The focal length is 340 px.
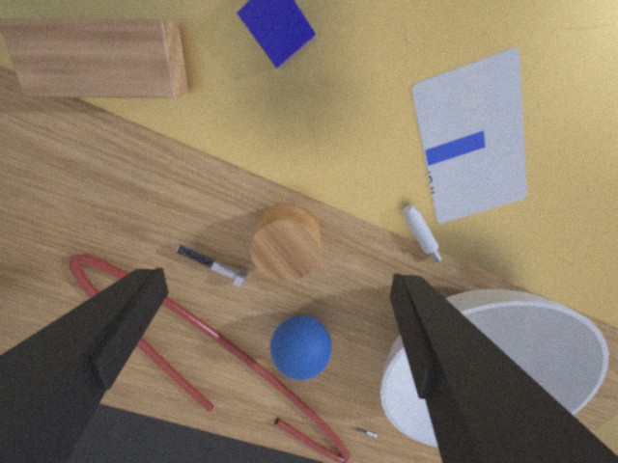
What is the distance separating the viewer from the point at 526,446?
0.051 m

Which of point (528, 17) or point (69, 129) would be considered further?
point (69, 129)

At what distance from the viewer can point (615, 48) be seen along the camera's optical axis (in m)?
0.168

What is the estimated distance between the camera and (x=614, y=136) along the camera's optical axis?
188 millimetres

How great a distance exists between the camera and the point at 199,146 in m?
0.191

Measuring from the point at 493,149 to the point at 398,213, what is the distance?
0.208ft

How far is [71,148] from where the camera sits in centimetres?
19.1

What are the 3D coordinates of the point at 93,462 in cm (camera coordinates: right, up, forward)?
(-116.5, -124.8, 181.6)

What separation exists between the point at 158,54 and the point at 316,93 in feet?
0.250

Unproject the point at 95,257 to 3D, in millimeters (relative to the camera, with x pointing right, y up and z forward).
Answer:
(-142, -17, 223)

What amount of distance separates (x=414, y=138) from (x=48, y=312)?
0.920 ft

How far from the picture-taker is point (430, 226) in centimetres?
21.5

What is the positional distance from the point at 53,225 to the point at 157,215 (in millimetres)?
68

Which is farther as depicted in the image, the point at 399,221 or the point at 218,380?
the point at 218,380

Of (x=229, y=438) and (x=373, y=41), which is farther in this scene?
(x=229, y=438)

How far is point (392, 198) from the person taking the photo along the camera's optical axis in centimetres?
20.6

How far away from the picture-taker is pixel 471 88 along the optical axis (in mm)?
176

